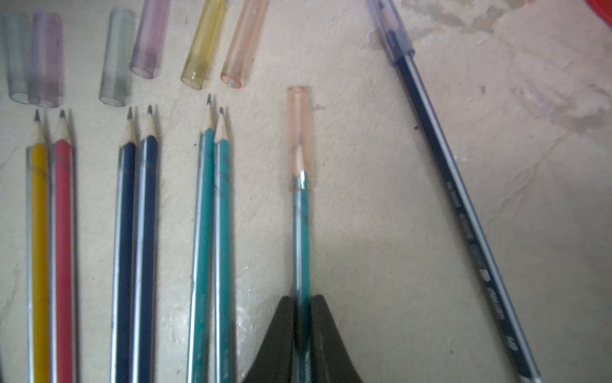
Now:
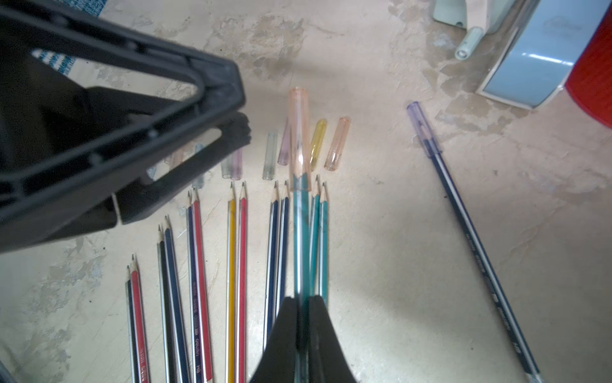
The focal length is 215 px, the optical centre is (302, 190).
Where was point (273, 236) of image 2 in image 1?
[125, 210]
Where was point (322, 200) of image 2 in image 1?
[219, 139]
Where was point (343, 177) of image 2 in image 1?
[257, 99]
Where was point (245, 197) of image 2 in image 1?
[68, 140]
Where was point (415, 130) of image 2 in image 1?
[374, 21]
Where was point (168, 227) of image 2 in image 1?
out of view
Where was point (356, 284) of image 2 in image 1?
[282, 280]
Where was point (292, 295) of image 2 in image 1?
[169, 312]
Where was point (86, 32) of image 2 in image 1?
moved
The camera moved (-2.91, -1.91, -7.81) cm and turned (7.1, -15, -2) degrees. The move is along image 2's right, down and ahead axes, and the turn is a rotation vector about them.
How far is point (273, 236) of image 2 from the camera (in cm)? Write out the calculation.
Match in image 1: (125, 210)
Lens distortion: small
Corrected for the turn = (125, 210) rotated by (-7.1, 15, 2) degrees = (201, 228)
Shift in x = 201 − 273 = -72 px
Pixels from centre = 201 − 302 = -101 px
Depth = (focal length × move right − pixels from centre × move ahead) / shift = (215 × (-2.91) − (-101) × (-7.81)) / (-72) = (-625.65 − 788.81) / (-72) = -1414.46 / (-72) = 19.6 cm
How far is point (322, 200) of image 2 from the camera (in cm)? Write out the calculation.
Match in image 1: (219, 139)
Lens distortion: small
Corrected for the turn = (219, 139) rotated by (-7.1, 15, 2) degrees = (281, 167)
Shift in x = 281 − 322 = -41 px
Pixels from centre = 281 − 302 = -21 px
Depth = (focal length × move right − pixels from centre × move ahead) / shift = (215 × (-2.91) − (-21) × (-7.81)) / (-41) = (-625.65 − 164.01) / (-41) = -789.66 / (-41) = 19.3 cm
